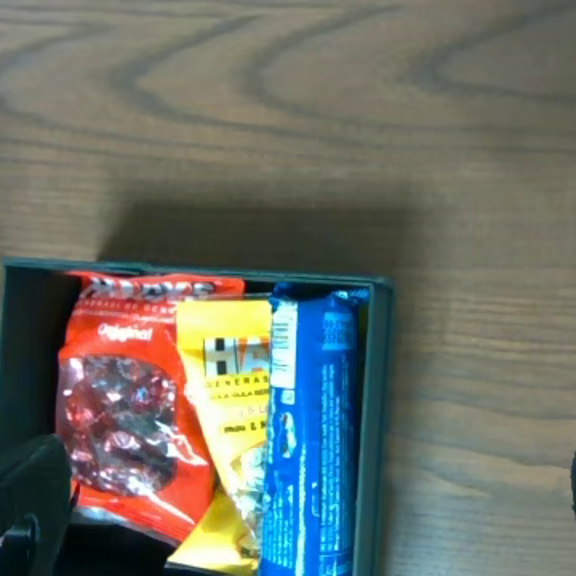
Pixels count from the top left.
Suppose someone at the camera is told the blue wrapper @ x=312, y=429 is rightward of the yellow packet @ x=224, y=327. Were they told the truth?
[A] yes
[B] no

[A]

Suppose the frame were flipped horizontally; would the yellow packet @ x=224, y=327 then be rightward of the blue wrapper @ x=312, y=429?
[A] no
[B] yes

[B]

